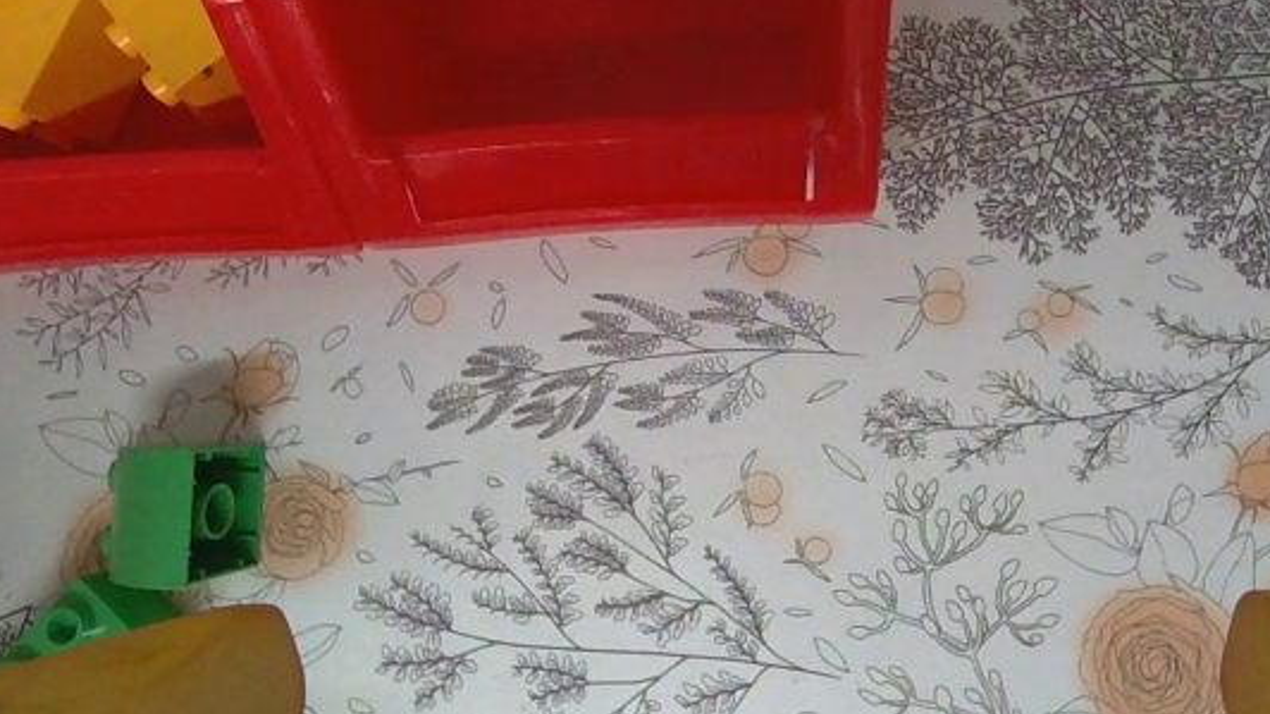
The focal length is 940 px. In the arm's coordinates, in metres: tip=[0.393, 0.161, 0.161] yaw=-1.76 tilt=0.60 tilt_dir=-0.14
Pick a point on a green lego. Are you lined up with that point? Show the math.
Green lego: at (185, 526)
Going straight down, the gripper lands at: (778, 528)
Offset right in the image ≈ -0.133 m
Offset up in the image ≈ 0.005 m
Image right, in the arm's axes = (cos(yaw), sin(yaw)) = (cos(-1.76), sin(-1.76)) = (-0.188, -0.982)
Image up, in the arm's axes = (-sin(yaw), cos(yaw)) = (0.982, -0.188)
Move = offset right × image right + offset up × image up = -0.133 × (-0.188, -0.982) + 0.005 × (0.982, -0.188) = (0.030, 0.130) m
New position = tip + move = (0.393, 0.161) + (0.030, 0.130) = (0.423, 0.291) m
Length of the move = √(0.030² + 0.130²) = 0.133 m
Lined up (within 0.02 m)? 0.133 ≥ 0.02, so no
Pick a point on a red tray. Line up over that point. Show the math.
Red tray: at (466, 56)
Going straight down, the gripper lands at: (778, 528)
Offset right in the image ≈ -0.080 m
Offset up in the image ≈ 0.125 m
Image right, in the arm's axes = (cos(yaw), sin(yaw)) = (cos(-1.76), sin(-1.76)) = (-0.188, -0.982)
Image up, in the arm's axes = (-sin(yaw), cos(yaw)) = (0.982, -0.188)
Move = offset right × image right + offset up × image up = -0.080 × (-0.188, -0.982) + 0.125 × (0.982, -0.188) = (0.138, 0.055) m
New position = tip + move = (0.393, 0.161) + (0.138, 0.055) = (0.531, 0.216) m
Length of the move = √(0.138² + 0.055²) = 0.149 m
Already lined up (within 0.02 m)? 0.149 ≥ 0.02, so no
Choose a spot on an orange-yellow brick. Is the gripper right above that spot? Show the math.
Orange-yellow brick: at (163, 29)
Going straight down, the gripper lands at: (778, 528)
Offset right in the image ≈ -0.142 m
Offset up in the image ≈ 0.120 m
Image right, in the arm's axes = (cos(yaw), sin(yaw)) = (cos(-1.76), sin(-1.76)) = (-0.188, -0.982)
Image up, in the arm's axes = (-sin(yaw), cos(yaw)) = (0.982, -0.188)
Move = offset right × image right + offset up × image up = -0.142 × (-0.188, -0.982) + 0.120 × (0.982, -0.188) = (0.145, 0.117) m
New position = tip + move = (0.393, 0.161) + (0.145, 0.117) = (0.538, 0.278) m
Length of the move = √(0.145² + 0.117²) = 0.186 m
Lined up (within 0.02 m)? 0.186 ≥ 0.02, so no
